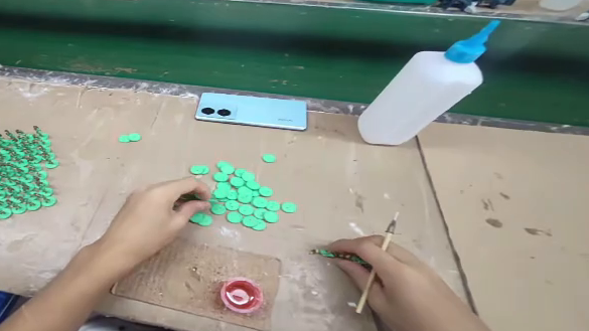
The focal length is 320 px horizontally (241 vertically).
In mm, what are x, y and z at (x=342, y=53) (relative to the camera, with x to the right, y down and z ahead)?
(82, -276, 662)

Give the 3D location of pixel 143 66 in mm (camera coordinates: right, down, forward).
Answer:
(-254, -232, 506)

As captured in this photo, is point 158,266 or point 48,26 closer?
point 158,266

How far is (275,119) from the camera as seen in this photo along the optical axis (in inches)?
19.08

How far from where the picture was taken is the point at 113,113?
42.1cm

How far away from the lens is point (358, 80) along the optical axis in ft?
2.007

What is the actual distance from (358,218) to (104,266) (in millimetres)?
295

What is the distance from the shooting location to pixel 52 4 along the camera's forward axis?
0.562 meters

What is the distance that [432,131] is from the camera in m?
0.563

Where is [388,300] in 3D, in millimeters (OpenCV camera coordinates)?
(71, 150, 322)

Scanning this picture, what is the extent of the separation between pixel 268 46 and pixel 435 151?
363mm

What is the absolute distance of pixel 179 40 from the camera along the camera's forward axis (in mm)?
578

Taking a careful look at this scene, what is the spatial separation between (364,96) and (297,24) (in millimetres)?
275

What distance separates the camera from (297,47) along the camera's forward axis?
64.3 centimetres

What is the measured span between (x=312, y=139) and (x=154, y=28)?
0.442 meters

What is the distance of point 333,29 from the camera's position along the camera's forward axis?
0.706m

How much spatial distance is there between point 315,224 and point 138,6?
688 mm

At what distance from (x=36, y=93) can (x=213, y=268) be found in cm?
44.4

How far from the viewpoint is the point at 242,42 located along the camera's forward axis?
61.7 centimetres
